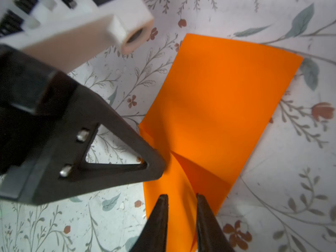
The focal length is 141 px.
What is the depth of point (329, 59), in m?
0.095
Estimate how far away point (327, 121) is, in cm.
8.9
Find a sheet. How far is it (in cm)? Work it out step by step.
Pixel: (217, 97)
Edges: (149, 108), (246, 161)
Apparent span = sqrt((246 - 149)**2 + (161 - 108)**2) = 111 px
True span ~ 9.8 cm
Depth = focal length * true span / apparent span = 141 * 9.8 / 111 = 12.4 cm
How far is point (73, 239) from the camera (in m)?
0.149
